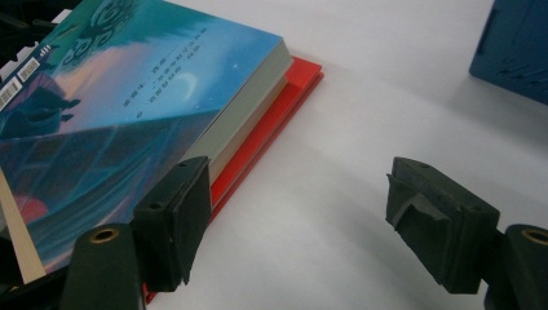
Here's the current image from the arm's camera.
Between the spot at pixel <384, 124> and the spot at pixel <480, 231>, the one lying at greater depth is the spot at pixel <384, 124>.
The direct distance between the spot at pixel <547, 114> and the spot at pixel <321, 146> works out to 4.2 inches.
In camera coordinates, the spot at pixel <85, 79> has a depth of 7.9 inches.
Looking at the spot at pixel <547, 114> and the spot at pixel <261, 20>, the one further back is the spot at pixel <261, 20>.
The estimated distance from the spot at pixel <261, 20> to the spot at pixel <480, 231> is 8.7 inches.
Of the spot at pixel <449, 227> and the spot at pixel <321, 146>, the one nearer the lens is the spot at pixel <449, 227>.
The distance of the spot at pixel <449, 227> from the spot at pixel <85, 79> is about 9.2 inches.
